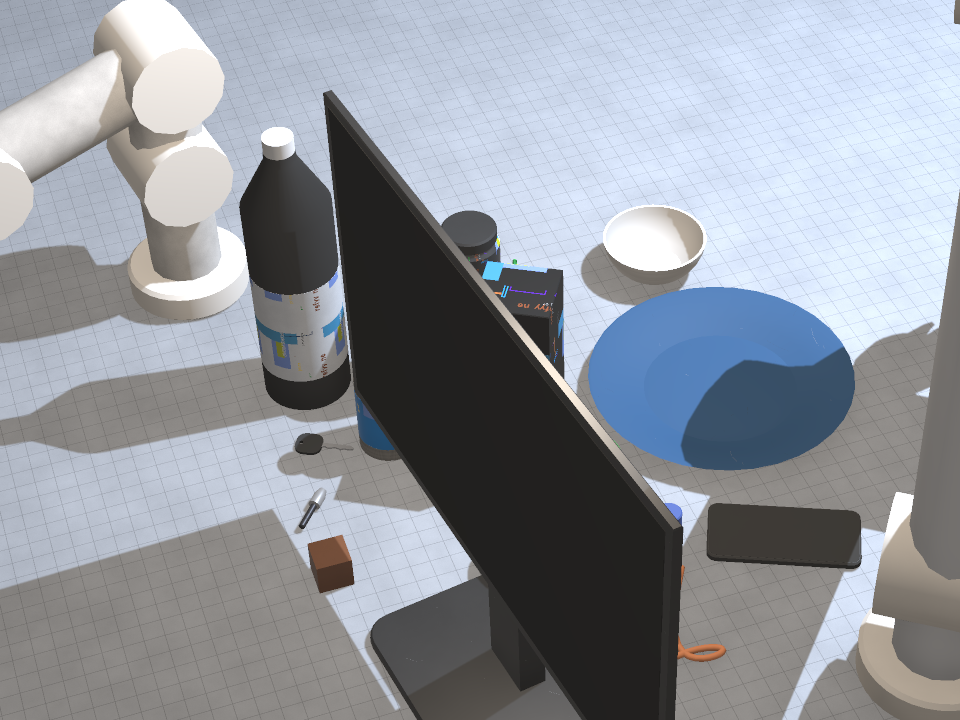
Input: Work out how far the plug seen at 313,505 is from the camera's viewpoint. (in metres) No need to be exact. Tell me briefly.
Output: Looks like 2.0 m.
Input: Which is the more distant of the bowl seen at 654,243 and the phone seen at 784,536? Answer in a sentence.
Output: The bowl is deeper.
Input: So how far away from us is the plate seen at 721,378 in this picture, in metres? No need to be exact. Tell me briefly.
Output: 2.1 m, roughly.
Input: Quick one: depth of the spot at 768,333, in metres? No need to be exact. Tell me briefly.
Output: 2.2 m or so.
